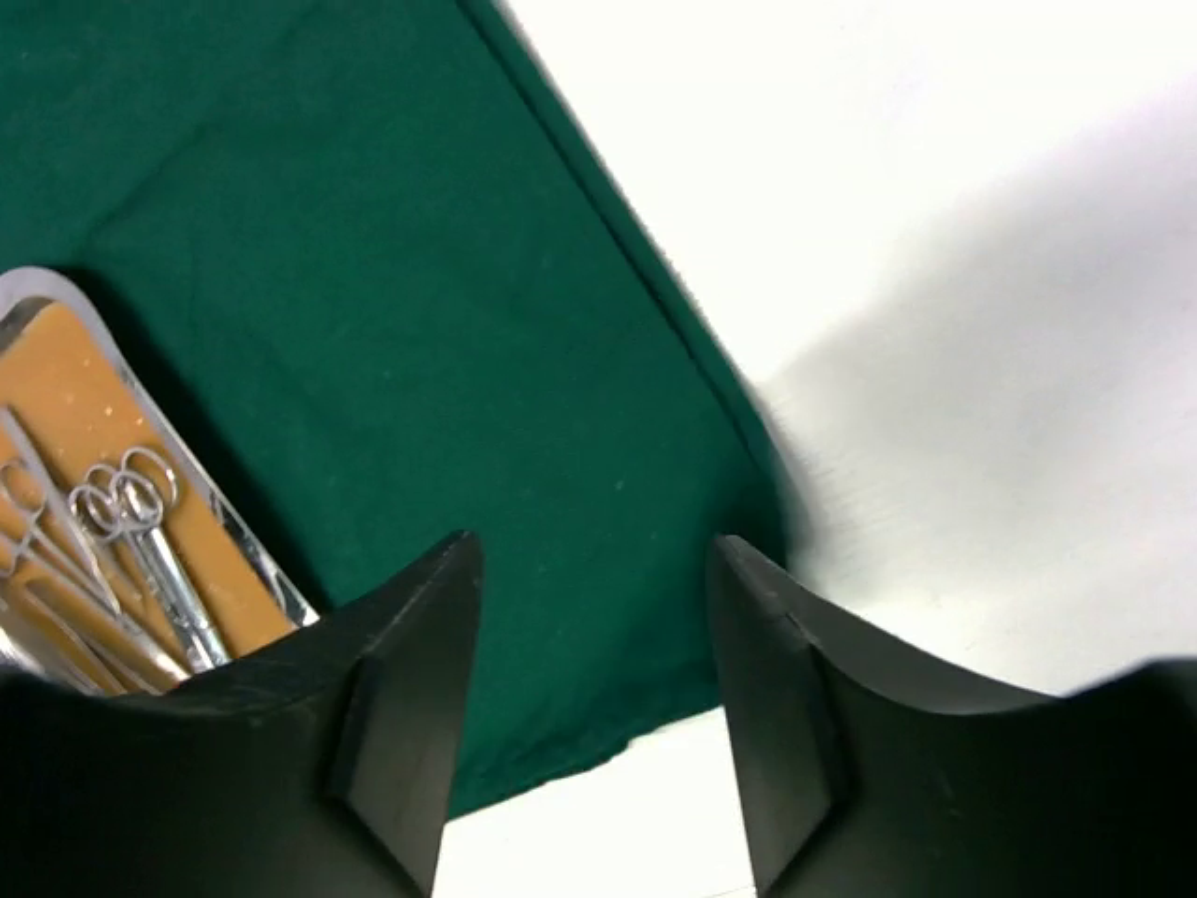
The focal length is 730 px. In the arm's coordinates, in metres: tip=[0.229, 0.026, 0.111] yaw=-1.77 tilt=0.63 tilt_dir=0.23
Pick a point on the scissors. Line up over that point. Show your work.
Scissors: at (122, 500)
Spot straight below the gripper: (676, 420)
Offset right in the picture: about -0.242 m
Offset up in the picture: about -0.051 m
Picture right, in the arm's axes = (cos(yaw), sin(yaw)) = (cos(-1.77), sin(-1.77)) = (-0.198, -0.980)
Picture up, in the arm's axes = (-sin(yaw), cos(yaw)) = (0.980, -0.198)
Move = offset right * picture right + offset up * picture up = -0.242 * (-0.198, -0.980) + (-0.051) * (0.980, -0.198) = (-0.002, 0.247) m
New position = tip + move = (0.229, 0.026) + (-0.002, 0.247) = (0.227, 0.273) m
Distance to move = sqrt((-0.002)^2 + 0.247^2) = 0.247 m
Lined up before moving (within 0.02 m)? 0.247 >= 0.02, so no
